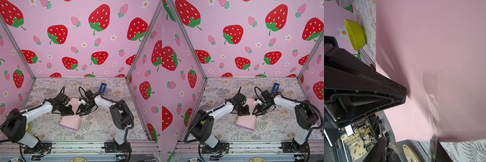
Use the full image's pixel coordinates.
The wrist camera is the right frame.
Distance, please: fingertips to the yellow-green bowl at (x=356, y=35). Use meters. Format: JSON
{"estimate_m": 0.420}
